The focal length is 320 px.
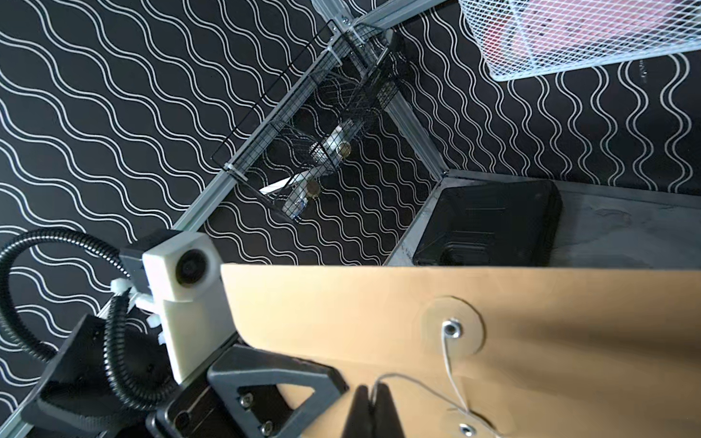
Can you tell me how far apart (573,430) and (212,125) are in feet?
2.078

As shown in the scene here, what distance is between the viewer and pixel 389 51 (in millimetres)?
554

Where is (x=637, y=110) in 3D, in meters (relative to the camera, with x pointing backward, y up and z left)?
(-0.420, 0.142, -0.404)

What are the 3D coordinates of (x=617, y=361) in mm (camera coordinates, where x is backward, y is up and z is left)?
(-90, -40, -81)

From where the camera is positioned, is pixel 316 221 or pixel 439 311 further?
pixel 316 221

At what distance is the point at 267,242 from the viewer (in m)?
0.691

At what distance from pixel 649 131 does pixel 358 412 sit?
0.576m

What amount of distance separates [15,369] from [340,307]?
643mm

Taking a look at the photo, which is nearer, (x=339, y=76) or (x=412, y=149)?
(x=339, y=76)

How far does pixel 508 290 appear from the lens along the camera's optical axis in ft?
0.329

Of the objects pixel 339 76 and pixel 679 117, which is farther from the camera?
pixel 339 76

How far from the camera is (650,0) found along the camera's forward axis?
0.732ft

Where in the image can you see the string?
(450,367)

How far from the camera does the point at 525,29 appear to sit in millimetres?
300

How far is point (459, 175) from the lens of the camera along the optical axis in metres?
0.826

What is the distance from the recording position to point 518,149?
2.075ft

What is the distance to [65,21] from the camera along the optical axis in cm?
48.7

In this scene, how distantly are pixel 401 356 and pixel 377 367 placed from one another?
17mm
